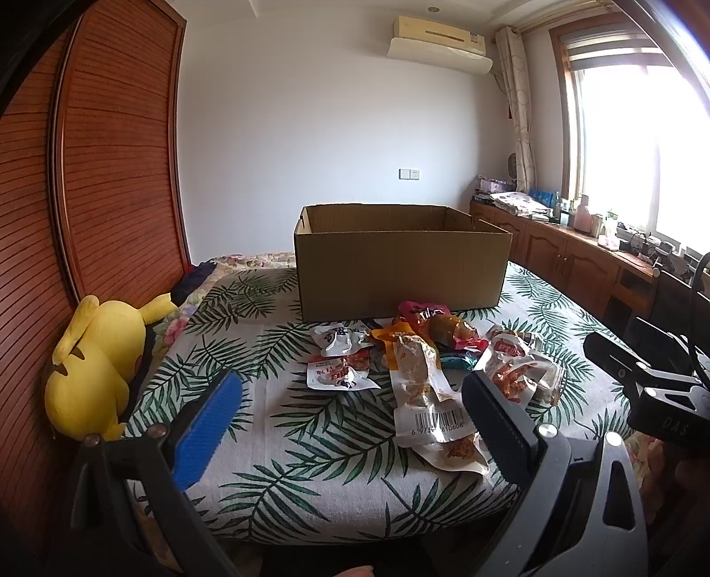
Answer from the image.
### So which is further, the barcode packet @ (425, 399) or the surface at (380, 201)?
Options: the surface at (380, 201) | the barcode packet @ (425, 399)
the surface at (380, 201)

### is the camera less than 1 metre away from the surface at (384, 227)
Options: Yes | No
Yes

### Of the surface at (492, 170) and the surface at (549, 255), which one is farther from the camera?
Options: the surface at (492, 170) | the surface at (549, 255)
the surface at (492, 170)

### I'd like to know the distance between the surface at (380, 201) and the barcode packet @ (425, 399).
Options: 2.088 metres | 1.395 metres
2.088 metres

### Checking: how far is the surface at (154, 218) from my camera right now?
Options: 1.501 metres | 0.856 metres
0.856 metres

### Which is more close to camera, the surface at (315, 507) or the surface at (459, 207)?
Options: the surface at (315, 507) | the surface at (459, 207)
the surface at (315, 507)

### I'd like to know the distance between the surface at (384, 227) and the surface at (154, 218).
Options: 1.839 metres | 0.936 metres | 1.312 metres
0.936 metres

